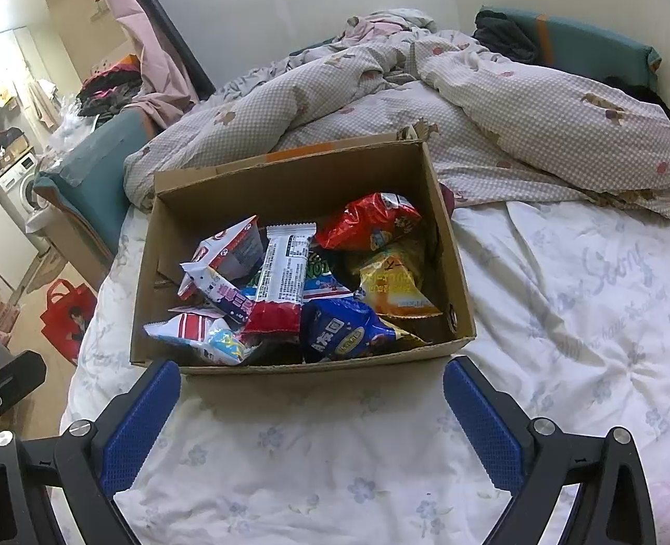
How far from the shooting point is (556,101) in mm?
310

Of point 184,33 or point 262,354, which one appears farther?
point 184,33

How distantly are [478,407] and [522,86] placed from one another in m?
0.452

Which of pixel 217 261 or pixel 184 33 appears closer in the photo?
pixel 217 261

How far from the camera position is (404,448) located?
0.747 feet

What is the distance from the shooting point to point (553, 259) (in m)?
0.298

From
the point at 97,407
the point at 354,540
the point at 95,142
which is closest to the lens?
the point at 354,540

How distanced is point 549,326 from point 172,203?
0.405m

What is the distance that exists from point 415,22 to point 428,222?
142.5 cm

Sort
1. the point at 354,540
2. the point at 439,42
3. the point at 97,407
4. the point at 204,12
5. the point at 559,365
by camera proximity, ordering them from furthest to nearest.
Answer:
the point at 204,12, the point at 439,42, the point at 97,407, the point at 559,365, the point at 354,540

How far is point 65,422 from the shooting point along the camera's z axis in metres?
0.284

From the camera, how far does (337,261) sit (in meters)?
0.303

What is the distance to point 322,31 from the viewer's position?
1244mm

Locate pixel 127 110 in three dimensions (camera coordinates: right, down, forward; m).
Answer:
(-0.586, -0.467, 0.692)

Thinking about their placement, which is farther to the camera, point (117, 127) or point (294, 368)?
point (117, 127)

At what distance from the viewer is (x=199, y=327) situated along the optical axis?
239 mm

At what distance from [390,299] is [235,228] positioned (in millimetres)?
155

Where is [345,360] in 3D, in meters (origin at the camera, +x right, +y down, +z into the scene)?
(0.008, 0.058, 0.208)

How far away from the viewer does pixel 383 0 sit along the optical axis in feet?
3.769

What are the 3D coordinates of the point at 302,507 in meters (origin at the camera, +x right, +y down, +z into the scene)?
(-0.022, 0.188, 0.206)

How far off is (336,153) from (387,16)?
1.415 m

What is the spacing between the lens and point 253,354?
223 mm

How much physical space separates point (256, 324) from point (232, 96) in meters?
1.098
